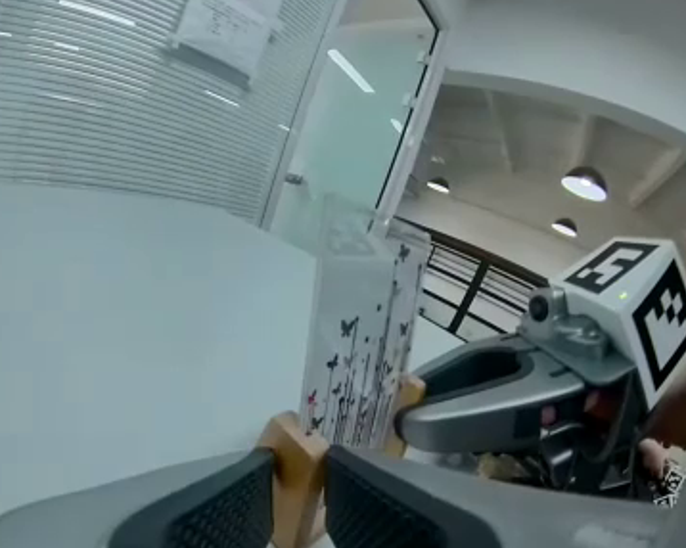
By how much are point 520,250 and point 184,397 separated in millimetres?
6503

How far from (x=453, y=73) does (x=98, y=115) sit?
225.0 cm

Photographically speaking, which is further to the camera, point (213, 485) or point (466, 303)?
point (466, 303)

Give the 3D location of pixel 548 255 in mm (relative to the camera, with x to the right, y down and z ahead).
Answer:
(4088, -432, 5272)

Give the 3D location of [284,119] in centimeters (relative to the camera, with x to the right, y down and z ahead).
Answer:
(-23.0, -65.2, 113.8)

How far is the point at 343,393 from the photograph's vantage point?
11.7 centimetres

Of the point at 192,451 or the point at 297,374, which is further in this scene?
the point at 297,374

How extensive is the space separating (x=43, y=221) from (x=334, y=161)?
1981 millimetres

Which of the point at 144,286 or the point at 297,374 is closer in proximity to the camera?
the point at 297,374

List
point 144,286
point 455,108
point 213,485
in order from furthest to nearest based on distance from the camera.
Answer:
point 455,108
point 144,286
point 213,485

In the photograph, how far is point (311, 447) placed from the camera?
3.95 inches

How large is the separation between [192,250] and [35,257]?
9.73 inches

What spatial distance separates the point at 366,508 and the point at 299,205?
7.625 feet

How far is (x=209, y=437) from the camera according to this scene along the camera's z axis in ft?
0.48

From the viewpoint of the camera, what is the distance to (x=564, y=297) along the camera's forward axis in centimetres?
16.8

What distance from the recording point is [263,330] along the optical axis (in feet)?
0.98

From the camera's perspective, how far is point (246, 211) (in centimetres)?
116.0

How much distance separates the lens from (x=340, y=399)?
0.12 metres

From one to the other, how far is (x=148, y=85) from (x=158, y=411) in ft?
3.23

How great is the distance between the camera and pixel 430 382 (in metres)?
0.19

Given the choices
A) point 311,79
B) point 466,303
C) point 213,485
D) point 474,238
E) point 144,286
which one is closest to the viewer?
point 213,485

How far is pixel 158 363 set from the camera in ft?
0.61

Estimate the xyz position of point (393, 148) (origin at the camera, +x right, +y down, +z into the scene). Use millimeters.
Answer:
(361, -872, 1967)
